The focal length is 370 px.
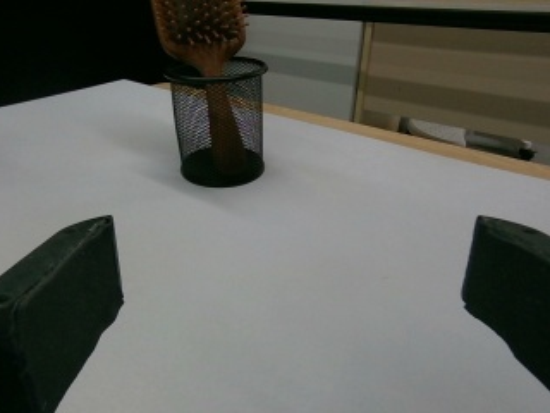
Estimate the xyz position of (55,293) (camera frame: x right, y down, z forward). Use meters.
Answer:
(-0.038, 0.015, 0.063)

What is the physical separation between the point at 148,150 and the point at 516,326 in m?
0.390

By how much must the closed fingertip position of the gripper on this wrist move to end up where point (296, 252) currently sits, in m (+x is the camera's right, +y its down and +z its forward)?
(0.011, 0.025, 0.150)

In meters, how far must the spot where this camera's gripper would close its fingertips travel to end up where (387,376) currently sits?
0.115

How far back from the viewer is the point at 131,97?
0.589 metres

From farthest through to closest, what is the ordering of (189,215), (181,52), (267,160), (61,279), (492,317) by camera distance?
(267,160), (181,52), (189,215), (492,317), (61,279)

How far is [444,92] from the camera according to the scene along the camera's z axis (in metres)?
1.357

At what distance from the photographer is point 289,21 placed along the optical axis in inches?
60.44

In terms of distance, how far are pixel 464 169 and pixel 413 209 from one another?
0.109 meters

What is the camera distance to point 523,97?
122.7 cm

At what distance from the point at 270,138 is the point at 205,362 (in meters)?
0.306

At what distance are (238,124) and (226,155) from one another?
0.096 feet

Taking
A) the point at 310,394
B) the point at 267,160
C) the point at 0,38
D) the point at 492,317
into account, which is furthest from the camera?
the point at 0,38

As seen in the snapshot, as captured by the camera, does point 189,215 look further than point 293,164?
No

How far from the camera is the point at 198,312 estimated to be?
8.38 inches

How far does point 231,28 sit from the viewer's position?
0.329 metres

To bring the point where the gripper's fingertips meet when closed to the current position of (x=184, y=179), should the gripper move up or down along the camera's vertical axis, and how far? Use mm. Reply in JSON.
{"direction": "up", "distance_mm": 32}

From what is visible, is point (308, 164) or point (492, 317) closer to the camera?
point (492, 317)

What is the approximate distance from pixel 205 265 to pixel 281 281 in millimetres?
52

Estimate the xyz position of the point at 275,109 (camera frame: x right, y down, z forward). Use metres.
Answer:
(0.001, -0.155, 0.597)

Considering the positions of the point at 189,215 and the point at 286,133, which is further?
the point at 286,133

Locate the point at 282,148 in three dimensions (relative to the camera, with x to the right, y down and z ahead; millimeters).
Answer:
(8, -64, 419)

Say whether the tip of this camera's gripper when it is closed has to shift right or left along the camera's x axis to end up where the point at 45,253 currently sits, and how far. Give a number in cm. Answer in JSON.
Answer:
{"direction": "left", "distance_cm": 4.7}

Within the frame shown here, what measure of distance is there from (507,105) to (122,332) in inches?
55.88

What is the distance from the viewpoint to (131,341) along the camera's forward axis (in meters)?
0.194

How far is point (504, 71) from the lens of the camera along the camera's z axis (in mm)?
1222

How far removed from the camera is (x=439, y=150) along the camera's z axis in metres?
0.475
